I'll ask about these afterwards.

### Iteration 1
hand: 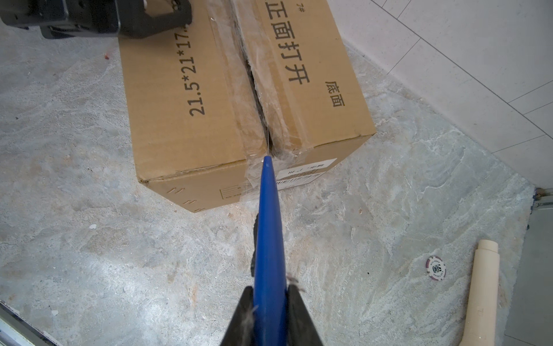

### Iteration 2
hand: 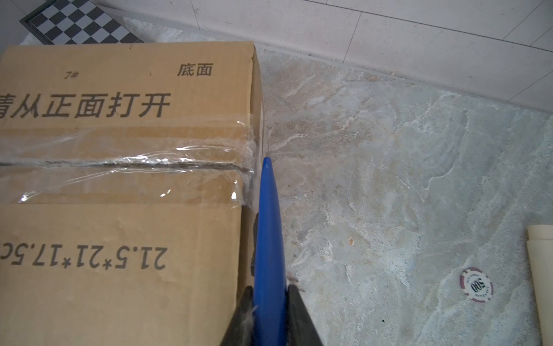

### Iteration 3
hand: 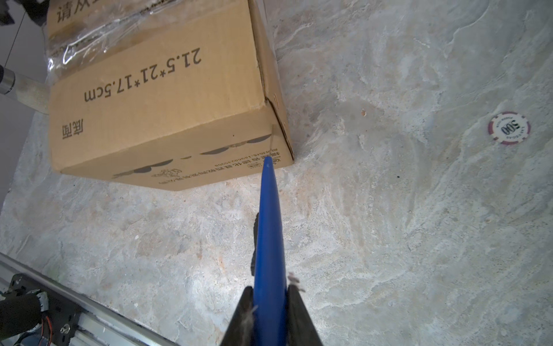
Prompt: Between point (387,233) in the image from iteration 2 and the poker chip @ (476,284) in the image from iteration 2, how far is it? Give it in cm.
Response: Between the poker chip @ (476,284) in the image from iteration 2 and point (387,233) in the image from iteration 2, the distance is 12.7 cm.


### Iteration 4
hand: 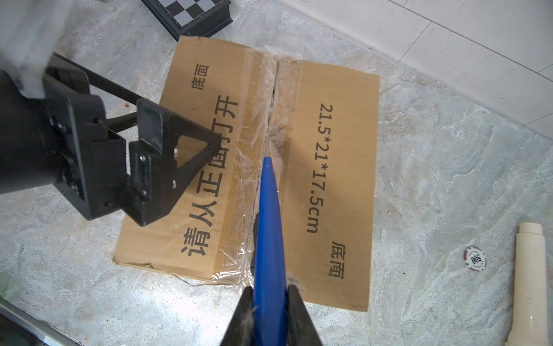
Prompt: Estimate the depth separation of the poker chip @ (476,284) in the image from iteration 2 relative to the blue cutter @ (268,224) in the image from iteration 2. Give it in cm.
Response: Compared with the blue cutter @ (268,224) in the image from iteration 2, the poker chip @ (476,284) in the image from iteration 2 is farther from the lens by 17.0 cm.

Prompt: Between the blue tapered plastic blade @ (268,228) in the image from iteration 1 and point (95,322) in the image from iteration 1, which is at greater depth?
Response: Measured from the camera, the farther of the blue tapered plastic blade @ (268,228) in the image from iteration 1 and point (95,322) in the image from iteration 1 is point (95,322) in the image from iteration 1.

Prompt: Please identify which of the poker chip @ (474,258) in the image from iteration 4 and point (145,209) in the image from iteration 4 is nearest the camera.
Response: In the depth comparison of the poker chip @ (474,258) in the image from iteration 4 and point (145,209) in the image from iteration 4, the closer one is point (145,209) in the image from iteration 4.

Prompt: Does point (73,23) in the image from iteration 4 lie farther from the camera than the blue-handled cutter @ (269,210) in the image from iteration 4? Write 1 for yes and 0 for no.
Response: 1

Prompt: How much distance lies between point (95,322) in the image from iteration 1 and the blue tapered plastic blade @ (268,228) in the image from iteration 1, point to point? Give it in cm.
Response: As the crow flies, point (95,322) in the image from iteration 1 to the blue tapered plastic blade @ (268,228) in the image from iteration 1 is 33.1 cm.

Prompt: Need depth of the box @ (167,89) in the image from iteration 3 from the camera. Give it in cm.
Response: The distance between the lens and the box @ (167,89) in the image from iteration 3 is 15.4 cm.

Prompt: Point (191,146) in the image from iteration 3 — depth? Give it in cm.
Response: From the look of it, point (191,146) in the image from iteration 3 is 17.9 cm from the camera.

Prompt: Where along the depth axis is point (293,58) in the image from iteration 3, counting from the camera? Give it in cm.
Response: The range from the camera to point (293,58) in the image from iteration 3 is 33.8 cm.

